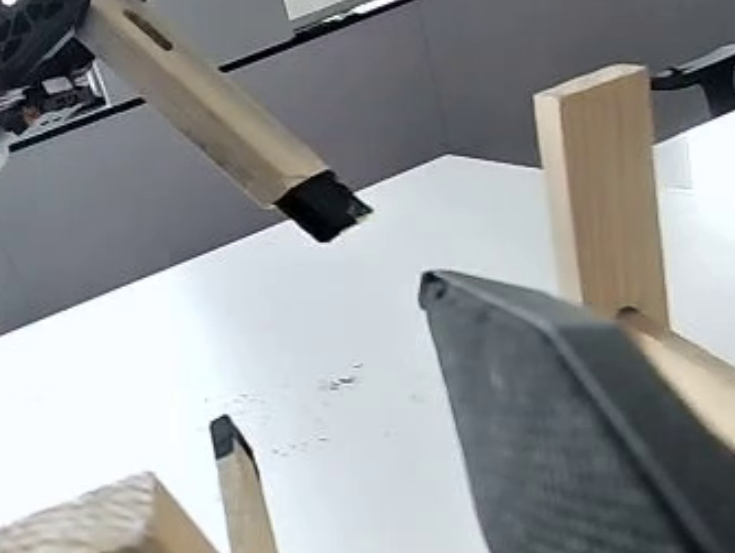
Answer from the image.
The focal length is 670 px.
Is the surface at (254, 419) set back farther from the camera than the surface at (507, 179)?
No
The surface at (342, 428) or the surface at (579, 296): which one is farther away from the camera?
surface at (342, 428)
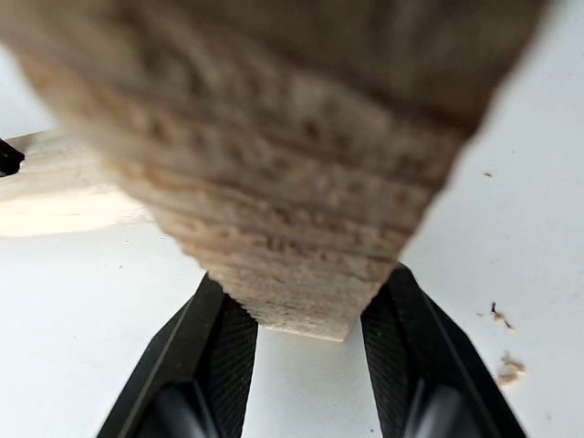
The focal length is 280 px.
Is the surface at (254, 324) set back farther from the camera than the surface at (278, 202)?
Yes
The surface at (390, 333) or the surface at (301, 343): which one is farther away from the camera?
surface at (301, 343)
